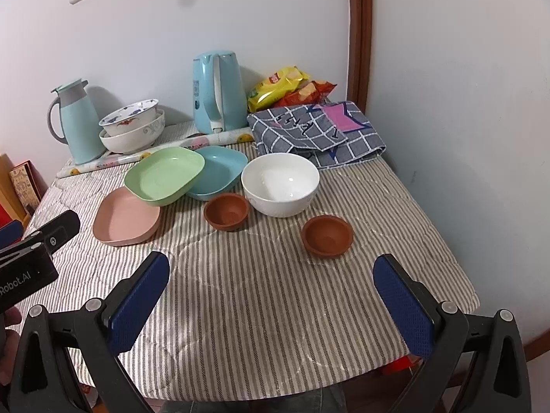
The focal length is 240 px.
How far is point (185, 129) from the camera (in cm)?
65.2
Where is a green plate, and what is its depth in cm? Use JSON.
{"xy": [161, 177], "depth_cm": 42.7}
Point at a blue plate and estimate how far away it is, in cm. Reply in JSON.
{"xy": [224, 165], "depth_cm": 49.2}
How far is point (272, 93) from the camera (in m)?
0.601
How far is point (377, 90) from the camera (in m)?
0.643
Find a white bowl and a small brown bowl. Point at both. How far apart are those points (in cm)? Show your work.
White bowl: at (281, 184), depth ≈ 41.6 cm
Small brown bowl: at (326, 235), depth ≈ 34.3 cm
Gap in the image plane ≈ 9.9 cm
Depth gap = 41.6 − 34.3 = 7.3 cm
Total distance = √(gap in the image plane² + depth gap²) = √(9.9² + 7.3²) = 12.3 cm
